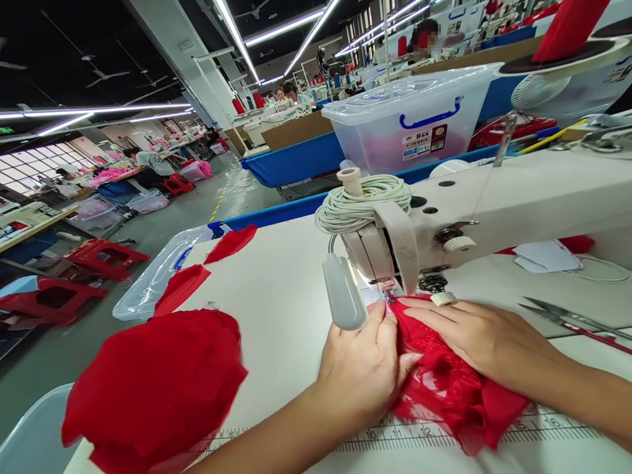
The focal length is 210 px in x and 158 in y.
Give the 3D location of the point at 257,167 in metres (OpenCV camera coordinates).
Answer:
(-0.435, -0.685, 1.516)

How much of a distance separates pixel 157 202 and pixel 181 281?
210.60 inches

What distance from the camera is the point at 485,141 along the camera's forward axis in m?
1.55

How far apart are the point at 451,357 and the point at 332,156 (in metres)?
1.83

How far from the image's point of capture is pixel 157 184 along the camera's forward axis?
4.81 metres

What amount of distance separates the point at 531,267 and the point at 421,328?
0.632 ft

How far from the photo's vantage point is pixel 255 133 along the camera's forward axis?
5.602ft

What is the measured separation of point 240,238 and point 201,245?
0.425ft

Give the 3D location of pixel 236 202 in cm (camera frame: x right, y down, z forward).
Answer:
(-126.7, -72.7, 326.7)

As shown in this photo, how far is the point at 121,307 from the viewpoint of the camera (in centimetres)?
68.8

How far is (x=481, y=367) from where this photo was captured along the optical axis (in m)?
0.20

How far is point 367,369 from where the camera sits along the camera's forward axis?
218mm

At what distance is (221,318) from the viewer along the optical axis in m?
0.34

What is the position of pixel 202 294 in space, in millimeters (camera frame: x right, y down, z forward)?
(-243, 162, 436)

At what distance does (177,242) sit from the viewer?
3.174 ft

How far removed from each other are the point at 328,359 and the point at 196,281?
0.38 meters

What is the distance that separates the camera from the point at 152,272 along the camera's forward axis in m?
0.79
